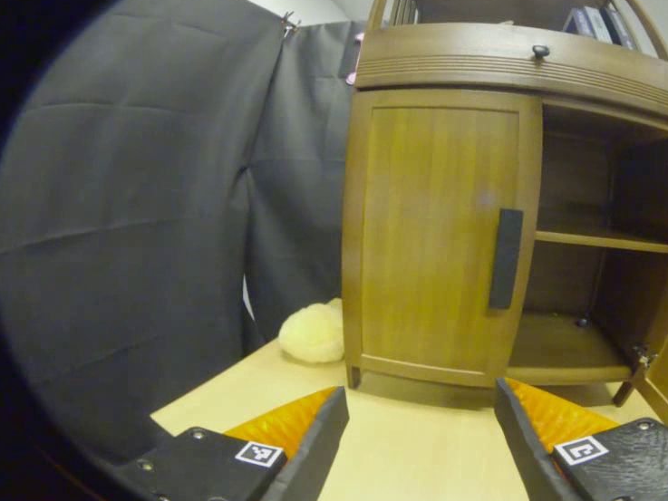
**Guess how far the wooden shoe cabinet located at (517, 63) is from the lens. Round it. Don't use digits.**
five inches

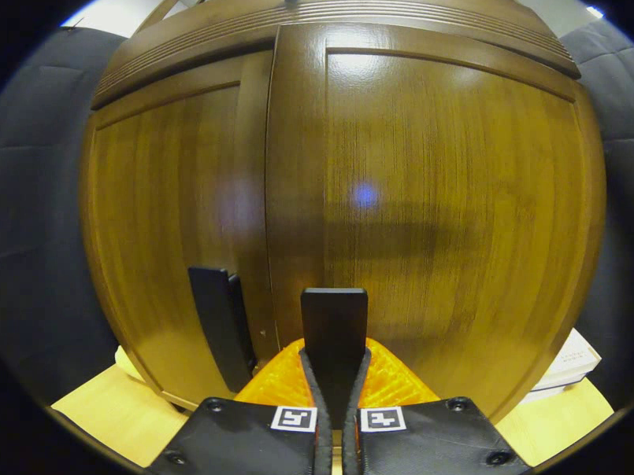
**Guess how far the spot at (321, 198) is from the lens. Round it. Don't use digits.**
six inches

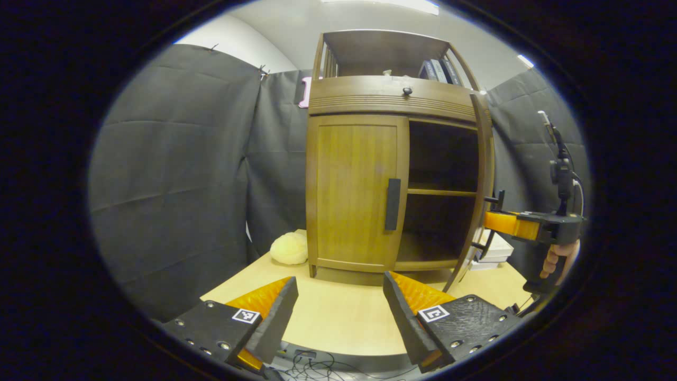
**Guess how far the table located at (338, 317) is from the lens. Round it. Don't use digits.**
seven inches

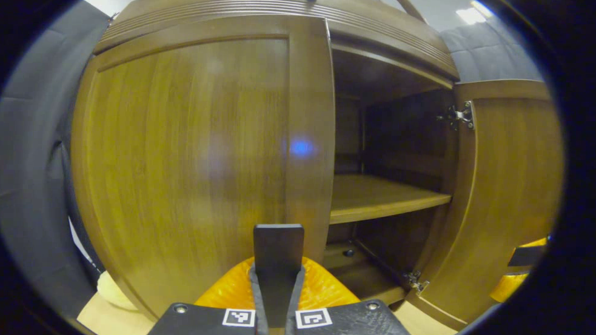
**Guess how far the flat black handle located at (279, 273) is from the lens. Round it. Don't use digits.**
four inches

